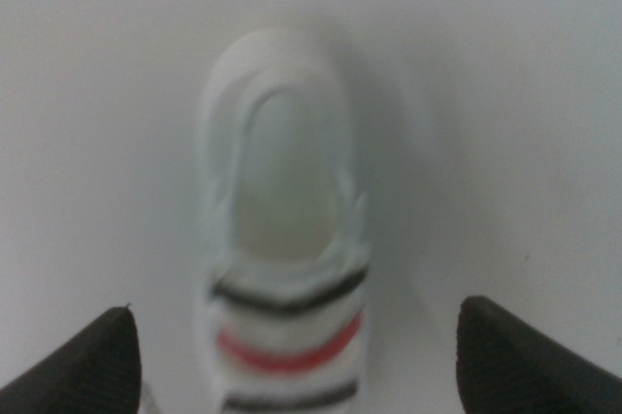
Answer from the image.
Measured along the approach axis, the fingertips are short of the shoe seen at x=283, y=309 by 3.9 centimetres.
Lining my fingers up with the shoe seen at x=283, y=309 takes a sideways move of 0.4 centimetres left.
